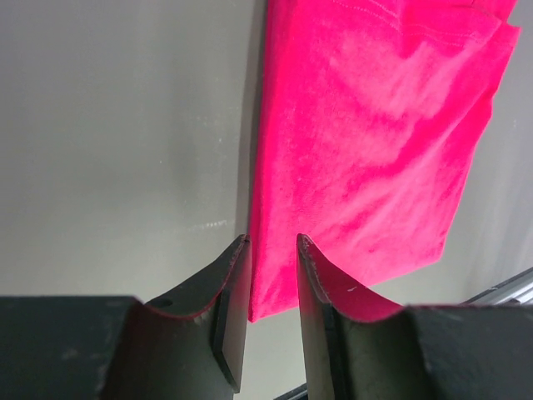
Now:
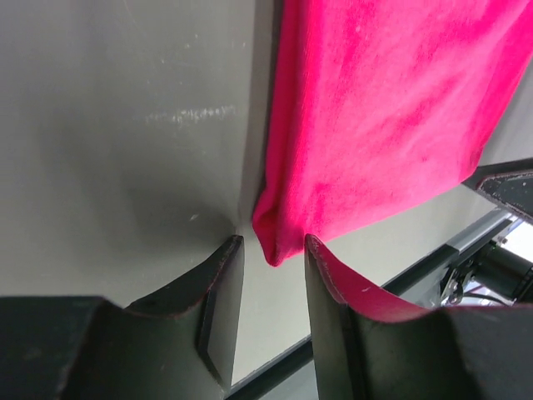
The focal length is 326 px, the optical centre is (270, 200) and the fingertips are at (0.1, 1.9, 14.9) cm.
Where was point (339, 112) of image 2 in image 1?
[295, 223]
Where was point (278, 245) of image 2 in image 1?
[254, 308]
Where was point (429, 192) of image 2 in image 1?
[382, 274]
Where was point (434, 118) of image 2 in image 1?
[372, 223]
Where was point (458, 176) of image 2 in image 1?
[414, 262]
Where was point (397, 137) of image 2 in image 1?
[343, 237]
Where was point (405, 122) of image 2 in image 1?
[348, 227]
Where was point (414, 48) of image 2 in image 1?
[344, 184]
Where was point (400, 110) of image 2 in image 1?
[342, 219]
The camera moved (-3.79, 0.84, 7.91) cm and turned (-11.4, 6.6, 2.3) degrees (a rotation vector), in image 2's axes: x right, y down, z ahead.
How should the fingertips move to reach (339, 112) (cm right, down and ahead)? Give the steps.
In image 1: (295, 223)
Lens distortion: small
Corrected for the turn = (295, 223) rotated by (11.4, -6.6, -2.3) degrees = (257, 158)
Parallax in x = 257 - 339 = -82 px
Pixels from centre = 257 - 270 = -13 px
Depth = (focal length × move right - pixels from centre × move ahead) / parallax = (326 × (-3.79) - (-13) × 7.91) / (-82) = (-1235.54 - (-102.83)) / (-82) = -1132.71 / (-82) = 13.8 cm
Right of the camera = (x - centre x) × depth / focal length = (339 - 270) × 13.8 / 326 = 2.9 cm
Down from the camera = (y - centre y) × depth / focal length = (112 - 200) × 13.8 / 326 = -3.7 cm
Offset = (right, down, depth) - fingertips = (2.9, -3.7, 13.8) - (0.1, 1.9, 14.9) = (2.8, -5.6, -1.1) cm
Would closing now pinch that exact spot? no
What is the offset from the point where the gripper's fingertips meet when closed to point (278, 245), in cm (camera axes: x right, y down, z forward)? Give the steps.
In image 1: (254, 308)
Lens distortion: small
Corrected for the turn = (254, 308) rotated by (11.4, -6.6, -2.3) degrees = (220, 242)
Parallax in x = 220 - 278 = -58 px
Pixels from centre = 220 - 270 = -50 px
Depth = (focal length × move right - pixels from centre × move ahead) / parallax = (326 × (-3.79) - (-50) × 7.91) / (-58) = (-1235.54 - (-395.5)) / (-58) = -840.04 / (-58) = 14.5 cm
Right of the camera = (x - centre x) × depth / focal length = (278 - 270) × 14.5 / 326 = 0.4 cm
Down from the camera = (y - centre y) × depth / focal length = (245 - 200) × 14.5 / 326 = 2.0 cm
Offset = (right, down, depth) - fingertips = (0.4, 2.0, 14.5) - (0.1, 1.9, 14.9) = (0.3, 0.1, -0.4) cm
Would closing now pinch that exact spot? yes
